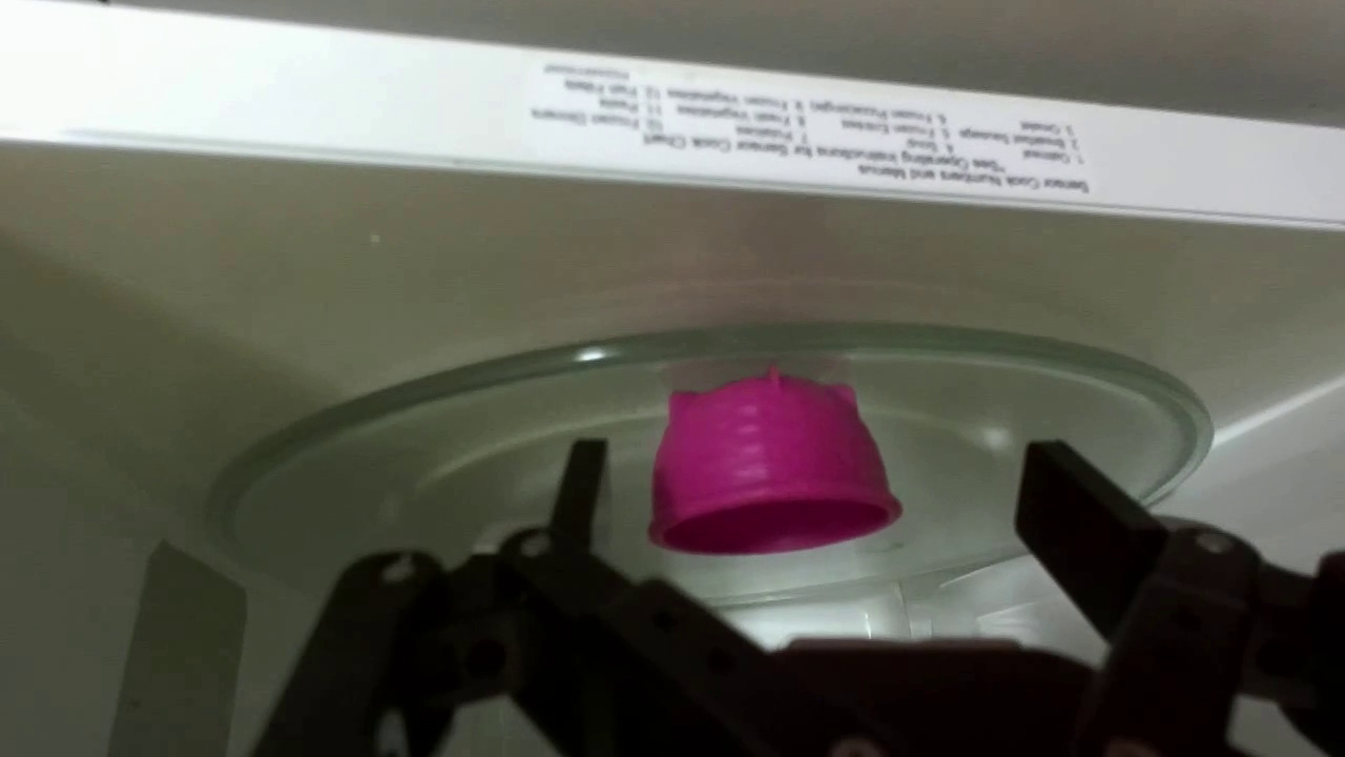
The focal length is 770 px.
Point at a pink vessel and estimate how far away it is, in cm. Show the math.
Position in the image: (771, 464)
Edges: (652, 490), (873, 438)
Size in the image = sqrt((873 - 652)**2 + (490 - 438)**2) = 227 px
True size ~ 5.3 cm
Distance = focal length * true size / size in the image = 770 * 5.3 / 227 = 18.0 cm
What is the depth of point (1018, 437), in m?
0.25
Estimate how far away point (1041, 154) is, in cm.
17.0
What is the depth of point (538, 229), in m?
0.16
